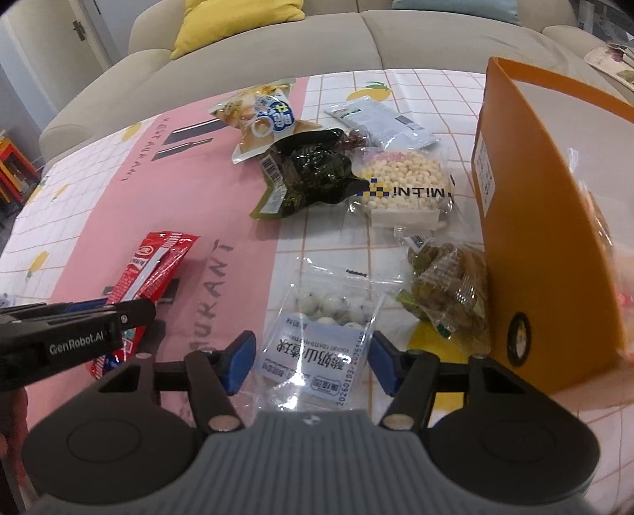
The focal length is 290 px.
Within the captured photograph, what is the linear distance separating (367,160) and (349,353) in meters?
0.17

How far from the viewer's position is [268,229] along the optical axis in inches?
9.69

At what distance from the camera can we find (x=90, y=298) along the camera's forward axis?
24.8 centimetres

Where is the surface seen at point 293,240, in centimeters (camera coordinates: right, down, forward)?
(-1.5, -2.1, 23.6)

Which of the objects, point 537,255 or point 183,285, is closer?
point 537,255

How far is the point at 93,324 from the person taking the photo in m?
0.12

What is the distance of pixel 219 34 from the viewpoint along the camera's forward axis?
679mm

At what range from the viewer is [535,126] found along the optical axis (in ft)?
0.33

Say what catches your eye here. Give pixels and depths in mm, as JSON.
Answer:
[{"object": "tall orange box", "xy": [554, 238], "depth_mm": 91}, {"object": "dark green packet", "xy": [312, 174], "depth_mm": 222}, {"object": "white pack", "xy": [380, 118], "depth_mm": 290}, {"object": "red snack packet", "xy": [155, 266], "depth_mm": 206}, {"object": "yellow bag", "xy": [260, 118], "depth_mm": 265}]

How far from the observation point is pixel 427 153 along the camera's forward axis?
26.5 cm

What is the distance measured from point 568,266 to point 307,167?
19.1cm

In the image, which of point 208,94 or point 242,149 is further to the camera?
point 208,94

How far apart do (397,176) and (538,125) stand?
5.24 inches

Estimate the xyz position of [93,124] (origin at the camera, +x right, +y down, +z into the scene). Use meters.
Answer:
(-0.619, -0.403, 0.598)

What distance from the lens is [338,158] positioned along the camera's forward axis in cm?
22.5

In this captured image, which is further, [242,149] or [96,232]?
[96,232]

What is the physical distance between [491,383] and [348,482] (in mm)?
55

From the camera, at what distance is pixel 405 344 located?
0.17 meters
